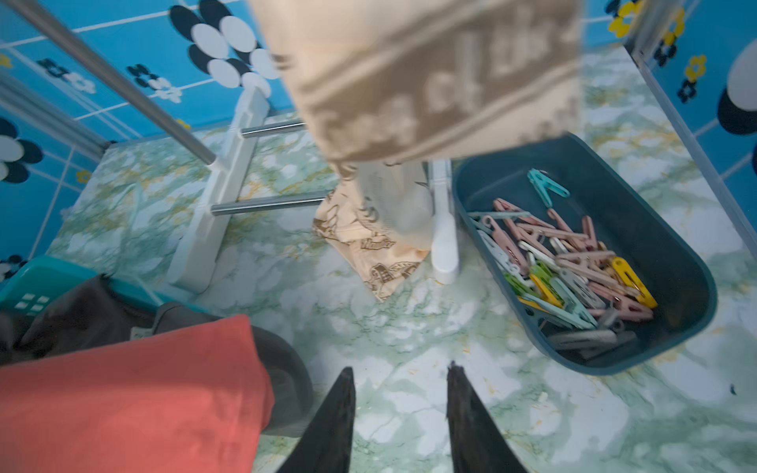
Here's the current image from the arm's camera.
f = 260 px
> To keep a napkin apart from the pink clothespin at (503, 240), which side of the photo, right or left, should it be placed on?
Left
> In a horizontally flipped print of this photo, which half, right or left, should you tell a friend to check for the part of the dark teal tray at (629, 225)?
Left
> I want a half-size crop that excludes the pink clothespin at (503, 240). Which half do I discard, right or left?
Right
